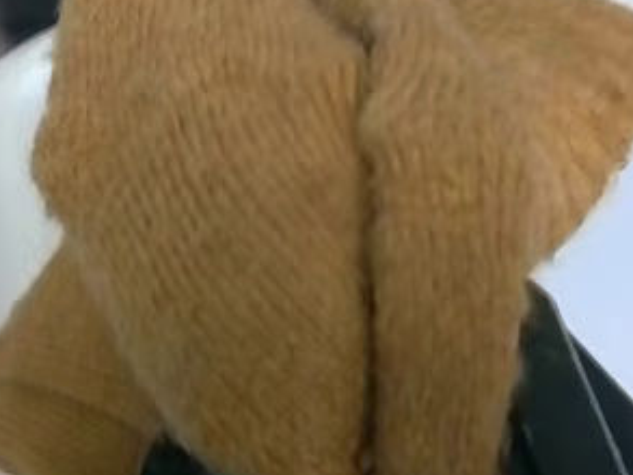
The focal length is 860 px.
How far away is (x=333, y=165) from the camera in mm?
63

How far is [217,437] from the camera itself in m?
0.06

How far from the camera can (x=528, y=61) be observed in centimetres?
8.3

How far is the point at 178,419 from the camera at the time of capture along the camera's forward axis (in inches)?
2.37

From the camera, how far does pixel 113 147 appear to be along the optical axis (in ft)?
0.21

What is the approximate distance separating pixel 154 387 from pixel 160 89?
0.02 metres

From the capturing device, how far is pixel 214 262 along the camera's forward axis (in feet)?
0.20

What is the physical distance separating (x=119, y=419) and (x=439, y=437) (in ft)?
0.11

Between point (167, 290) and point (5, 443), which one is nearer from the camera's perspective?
point (167, 290)

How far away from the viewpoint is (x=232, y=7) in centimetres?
7.1

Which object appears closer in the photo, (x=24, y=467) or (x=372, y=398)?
(x=372, y=398)

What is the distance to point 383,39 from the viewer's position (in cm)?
7.2

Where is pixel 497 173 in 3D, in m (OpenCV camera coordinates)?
(0.013, -0.005, 0.061)

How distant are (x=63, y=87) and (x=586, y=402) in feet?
0.15

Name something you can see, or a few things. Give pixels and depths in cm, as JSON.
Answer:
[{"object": "mustard sock", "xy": [314, 219], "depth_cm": 6.1}]

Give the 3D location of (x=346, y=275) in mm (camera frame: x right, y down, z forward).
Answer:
(2, 3, 60)

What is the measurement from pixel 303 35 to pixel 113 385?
0.04 m
